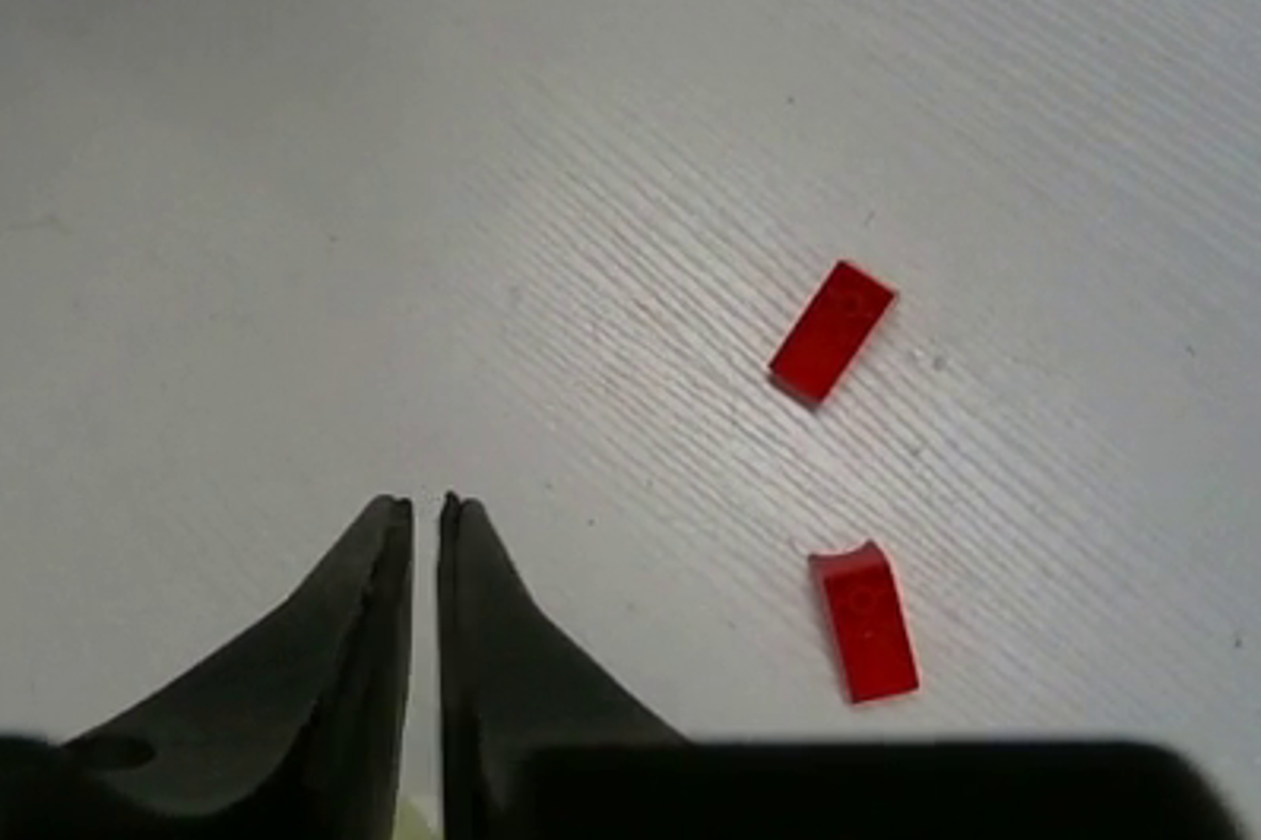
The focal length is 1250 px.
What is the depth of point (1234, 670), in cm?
28.1
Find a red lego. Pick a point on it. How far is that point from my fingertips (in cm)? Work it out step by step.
Where the fingertips would meet: pixel (426, 528), depth ≈ 14.9 cm
Red lego: pixel (853, 578), depth ≈ 28.5 cm
Forward = object depth - fingertip depth = 28.5 - 14.9 = 13.6 cm
Right of the fingertips ≈ 9.2 cm
Down from the fingertips ≈ 2.7 cm
Distance = √(forward² + right² + down²) = √(13.6² + 9.2² + 2.7²) = 16.6 cm
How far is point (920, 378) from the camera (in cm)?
30.8
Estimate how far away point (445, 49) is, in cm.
35.1
